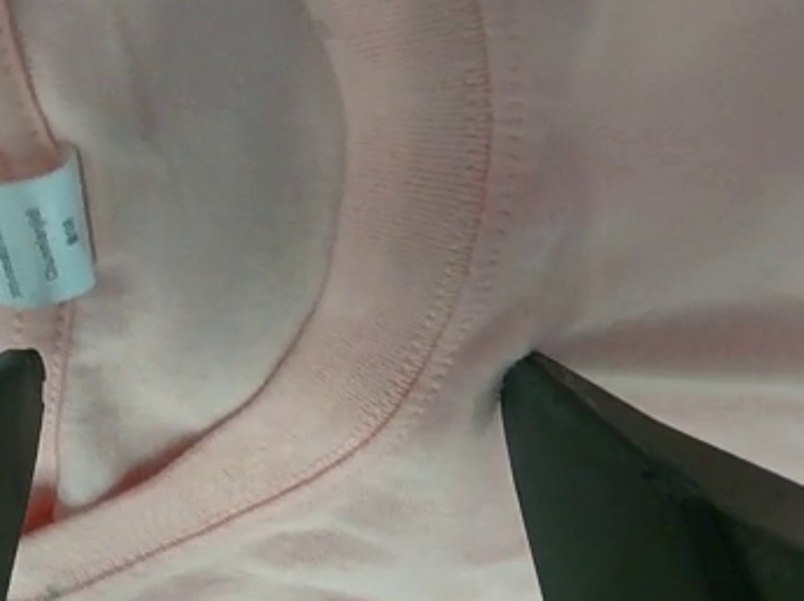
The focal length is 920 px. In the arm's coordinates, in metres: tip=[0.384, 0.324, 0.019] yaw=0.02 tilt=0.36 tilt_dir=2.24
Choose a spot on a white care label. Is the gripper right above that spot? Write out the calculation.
White care label: pixel (3, 243)
Where the gripper would land: (274, 358)
Error right in the picture ≈ -0.043 m
Error up in the picture ≈ 0.020 m
Picture right, in the arm's axes = (cos(yaw), sin(yaw)) = (cos(0.02), sin(0.02)) = (1.000, 0.020)
Picture up, in the arm's axes = (-sin(yaw), cos(yaw)) = (-0.020, 1.000)
Move = error right · picture right + error up · picture up = -0.043 · (1.000, 0.020) + 0.020 · (-0.020, 1.000) = (-0.043, 0.019) m
New position = tip + move = (0.384, 0.324) + (-0.043, 0.019) = (0.341, 0.343) m
Distance to move = √((-0.043)² + 0.019²) = 0.047 m
Lined up (within 0.02 m)? 0.047 ≥ 0.02, so no
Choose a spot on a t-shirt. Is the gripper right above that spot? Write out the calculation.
T-shirt: pixel (464, 29)
Where the gripper would land: (274, 358)
Error right in the picture ≈ 0.025 m
Error up in the picture ≈ 0.059 m
Picture right, in the arm's axes = (cos(yaw), sin(yaw)) = (cos(0.02), sin(0.02)) = (1.000, 0.020)
Picture up, in the arm's axes = (-sin(yaw), cos(yaw)) = (-0.020, 1.000)
Move = error right · picture right + error up · picture up = 0.025 · (1.000, 0.020) + 0.059 · (-0.020, 1.000) = (0.024, 0.059) m
New position = tip + move = (0.384, 0.324) + (0.024, 0.059) = (0.408, 0.383) m
Distance to move = √(0.024² + 0.059²) = 0.064 m
Lined up (within 0.02 m)? 0.064 ≥ 0.02, so no
